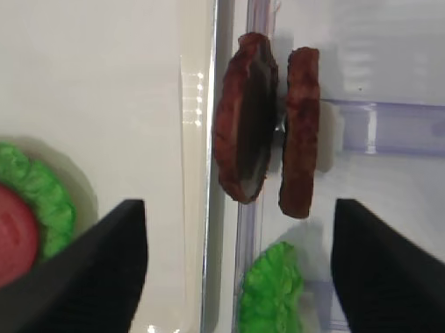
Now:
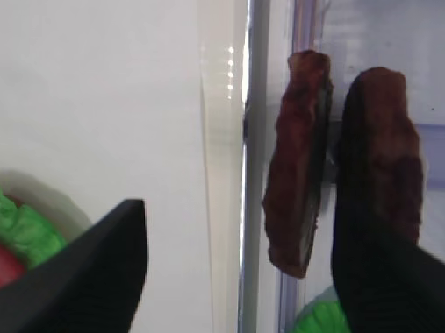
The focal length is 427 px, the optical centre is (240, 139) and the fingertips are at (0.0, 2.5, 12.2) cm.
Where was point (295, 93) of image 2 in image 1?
[237, 58]
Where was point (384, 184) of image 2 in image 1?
[293, 117]
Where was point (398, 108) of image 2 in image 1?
[309, 69]
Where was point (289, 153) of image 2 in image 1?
[229, 96]
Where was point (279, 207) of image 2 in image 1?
[222, 134]
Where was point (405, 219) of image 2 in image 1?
[306, 141]
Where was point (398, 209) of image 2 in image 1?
[300, 134]
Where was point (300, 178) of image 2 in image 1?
[236, 112]
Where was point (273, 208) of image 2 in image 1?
[218, 135]
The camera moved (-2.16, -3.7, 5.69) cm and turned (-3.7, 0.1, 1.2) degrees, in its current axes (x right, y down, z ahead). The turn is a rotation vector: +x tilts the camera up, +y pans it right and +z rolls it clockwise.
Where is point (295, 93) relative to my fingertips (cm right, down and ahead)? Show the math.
Match in image 1: (237, 58)
Lens distortion: small
Corrected for the turn = (237, 58) rotated by (3.7, -0.1, -1.2) degrees = (234, 29)
Disparity in y = 29 - 93 = -64 px
Pixels from centre = 29 - 139 = -110 px
Depth = (focal length × move down - pixels from centre × move ahead) / disparity = (427 × (-3.7) - (-110) × 5.69) / (-64) = (-1579.9 - (-625.9)) / (-64) = -954 / (-64) = 14.9 cm
Right of the camera = (x - centre x) × depth / focal length = (295 - 240) × 14.9 / 427 = 1.9 cm
Down from the camera = (y - centre y) × depth / focal length = (93 - 139) × 14.9 / 427 = -1.6 cm
From the fingertips = (right, down, depth) - fingertips = (1.9, -1.6, 14.9) - (0.0, 2.5, 12.2) = (1.9, -4.1, 2.7) cm
Between the fingers? no
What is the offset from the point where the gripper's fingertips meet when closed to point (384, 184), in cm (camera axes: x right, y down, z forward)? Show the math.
Match in image 1: (293, 117)
Lens distortion: small
Corrected for the turn = (293, 117) rotated by (3.7, -0.1, -1.2) degrees = (292, 88)
Disparity in y = 88 - 184 = -96 px
Pixels from centre = 88 - 139 = -51 px
Depth = (focal length × move down - pixels from centre × move ahead) / disparity = (427 × (-3.7) - (-51) × 5.69) / (-96) = (-1579.9 - (-290.19)) / (-96) = -1289.71 / (-96) = 13.4 cm
Right of the camera = (x - centre x) × depth / focal length = (384 - 240) × 13.4 / 427 = 4.5 cm
Down from the camera = (y - centre y) × depth / focal length = (184 - 139) × 13.4 / 427 = 1.4 cm
From the fingertips = (right, down, depth) - fingertips = (4.5, 1.4, 13.4) - (0.0, 2.5, 12.2) = (4.5, -1.1, 1.2) cm
Between the fingers? maybe
